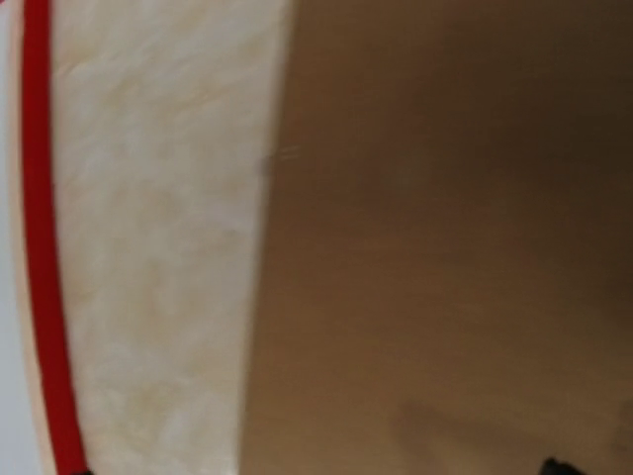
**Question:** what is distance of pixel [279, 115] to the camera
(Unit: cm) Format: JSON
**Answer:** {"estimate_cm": 18.8}

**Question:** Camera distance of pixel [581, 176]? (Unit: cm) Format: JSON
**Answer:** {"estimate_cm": 13.6}

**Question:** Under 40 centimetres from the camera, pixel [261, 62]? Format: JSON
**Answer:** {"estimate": true}

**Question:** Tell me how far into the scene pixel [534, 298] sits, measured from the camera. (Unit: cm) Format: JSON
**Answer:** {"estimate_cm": 14.5}

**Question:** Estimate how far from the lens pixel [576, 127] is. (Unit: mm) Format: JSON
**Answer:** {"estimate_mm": 136}

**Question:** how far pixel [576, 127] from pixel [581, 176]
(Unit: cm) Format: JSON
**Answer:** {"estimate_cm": 1.5}

